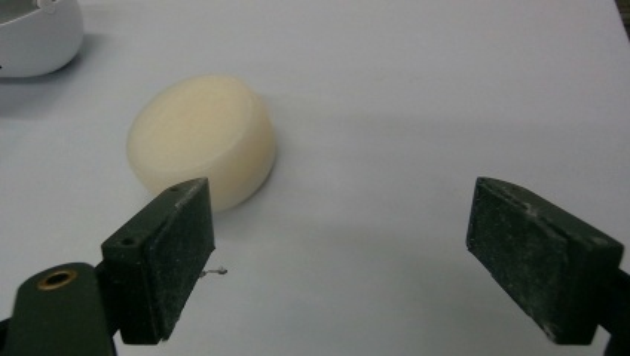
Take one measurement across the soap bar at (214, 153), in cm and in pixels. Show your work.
Actual size ≈ 6.6 cm
Opposite edges: (156, 96), (253, 192)
Size in pixels = √((253 − 156)² + (192 − 96)²) = 136 px
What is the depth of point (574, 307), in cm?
6.3
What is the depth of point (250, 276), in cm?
14.0
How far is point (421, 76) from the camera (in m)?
0.178
